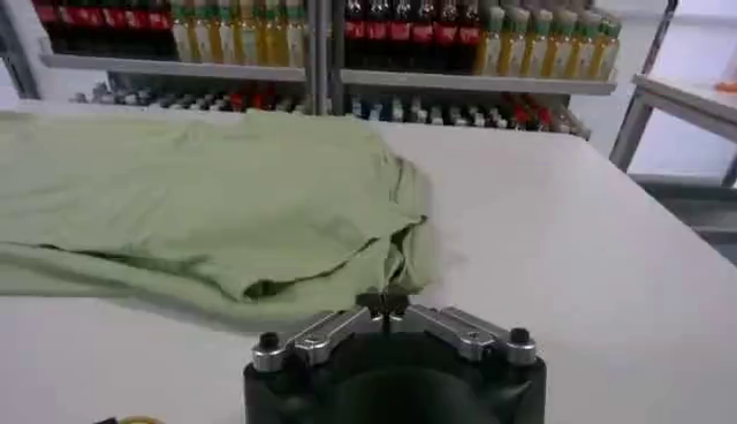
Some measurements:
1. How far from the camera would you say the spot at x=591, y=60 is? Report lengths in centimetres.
It's about 119.2 centimetres away.
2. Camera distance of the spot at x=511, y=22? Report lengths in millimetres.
Looks like 1157 millimetres.
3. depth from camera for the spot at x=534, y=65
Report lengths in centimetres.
120.8 centimetres.
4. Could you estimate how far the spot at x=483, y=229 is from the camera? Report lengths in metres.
Roughly 0.344 metres from the viewpoint.
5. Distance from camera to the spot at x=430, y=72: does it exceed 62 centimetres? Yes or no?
Yes
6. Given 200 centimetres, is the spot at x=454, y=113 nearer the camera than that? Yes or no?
Yes
